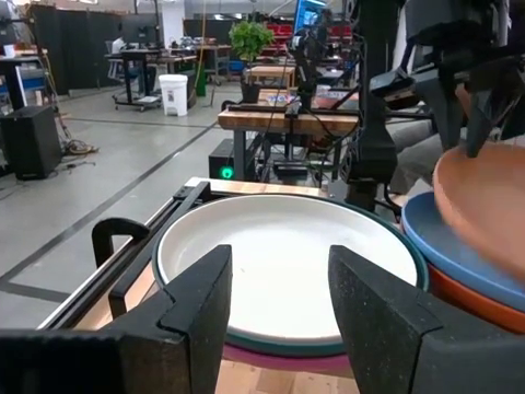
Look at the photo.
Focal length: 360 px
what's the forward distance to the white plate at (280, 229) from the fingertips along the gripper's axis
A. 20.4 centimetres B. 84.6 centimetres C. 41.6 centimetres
A.
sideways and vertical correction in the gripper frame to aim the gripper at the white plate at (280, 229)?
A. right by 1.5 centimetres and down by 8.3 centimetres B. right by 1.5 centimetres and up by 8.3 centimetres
A.
